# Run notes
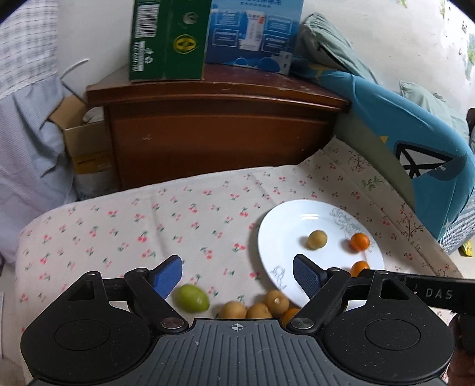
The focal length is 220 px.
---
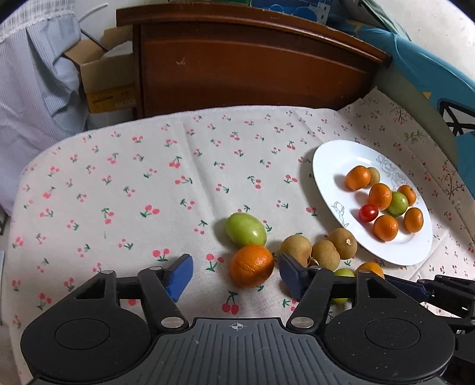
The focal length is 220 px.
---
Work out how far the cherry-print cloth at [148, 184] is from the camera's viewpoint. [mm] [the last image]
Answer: 211 mm
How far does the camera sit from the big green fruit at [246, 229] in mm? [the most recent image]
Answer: 173 mm
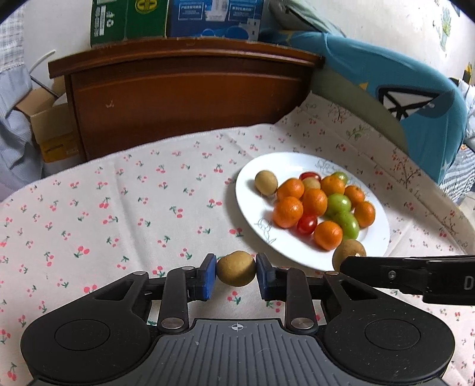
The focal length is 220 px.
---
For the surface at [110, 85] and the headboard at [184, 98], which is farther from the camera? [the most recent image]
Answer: The headboard at [184, 98]
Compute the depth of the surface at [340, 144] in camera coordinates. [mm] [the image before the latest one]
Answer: 293 mm
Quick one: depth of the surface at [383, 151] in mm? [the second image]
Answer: 336 mm
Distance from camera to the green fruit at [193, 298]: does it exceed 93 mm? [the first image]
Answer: Yes
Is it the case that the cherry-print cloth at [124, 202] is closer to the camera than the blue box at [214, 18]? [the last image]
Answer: Yes
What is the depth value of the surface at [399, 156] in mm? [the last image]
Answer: 273 mm
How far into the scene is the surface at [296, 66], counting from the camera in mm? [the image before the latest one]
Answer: 318 mm
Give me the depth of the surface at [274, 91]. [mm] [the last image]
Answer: 391 mm
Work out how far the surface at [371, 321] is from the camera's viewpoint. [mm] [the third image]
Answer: 53 mm
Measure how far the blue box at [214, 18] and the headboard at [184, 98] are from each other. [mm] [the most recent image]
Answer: 310 mm
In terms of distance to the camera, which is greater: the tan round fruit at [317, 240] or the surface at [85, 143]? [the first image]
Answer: The surface at [85, 143]
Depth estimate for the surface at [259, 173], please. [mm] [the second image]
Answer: 244 mm
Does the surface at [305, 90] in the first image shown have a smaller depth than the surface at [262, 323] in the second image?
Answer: No
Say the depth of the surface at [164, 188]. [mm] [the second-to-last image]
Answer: 211 mm
